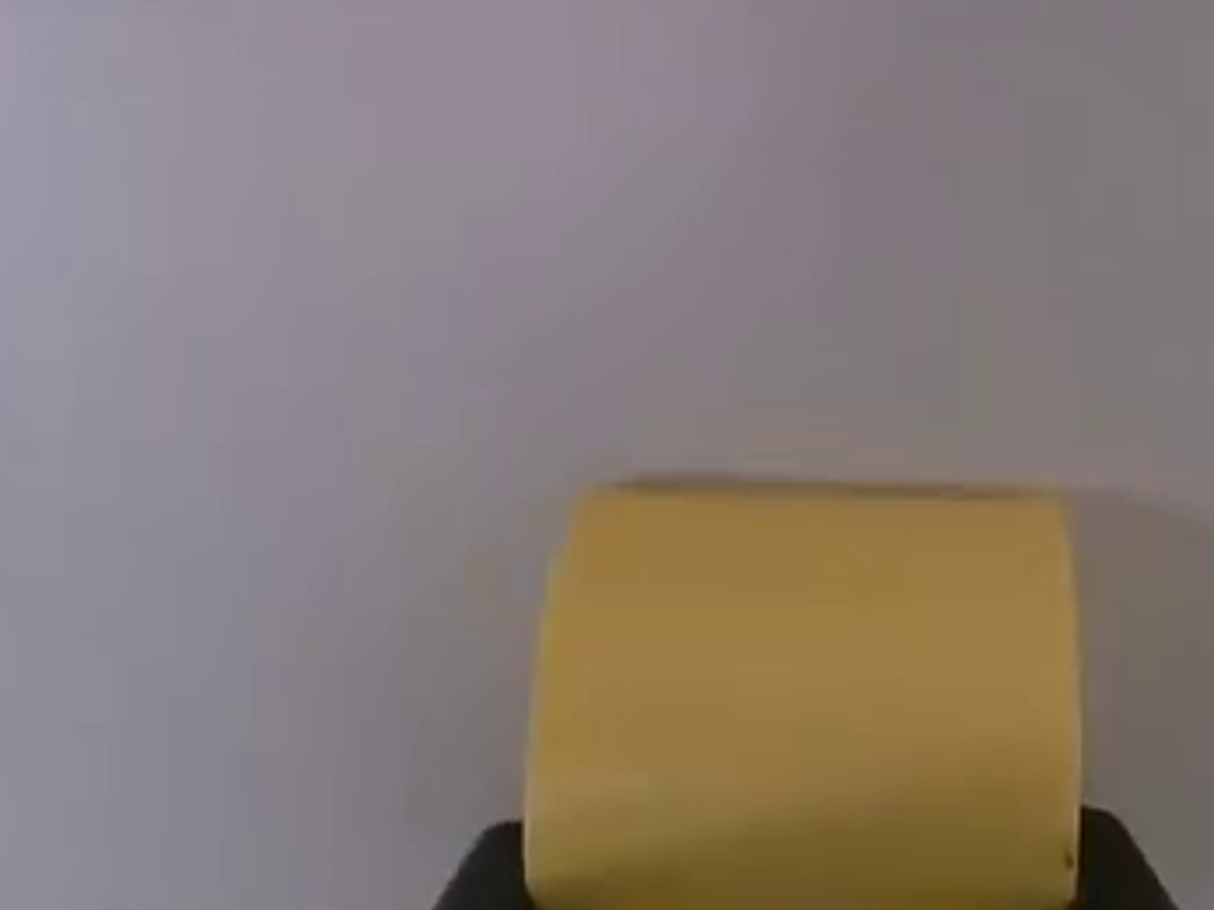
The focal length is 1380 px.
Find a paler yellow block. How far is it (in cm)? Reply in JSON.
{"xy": [806, 803], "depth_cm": 7.5}
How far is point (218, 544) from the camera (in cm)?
9.6
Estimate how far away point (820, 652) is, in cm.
7.8
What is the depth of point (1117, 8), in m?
0.08
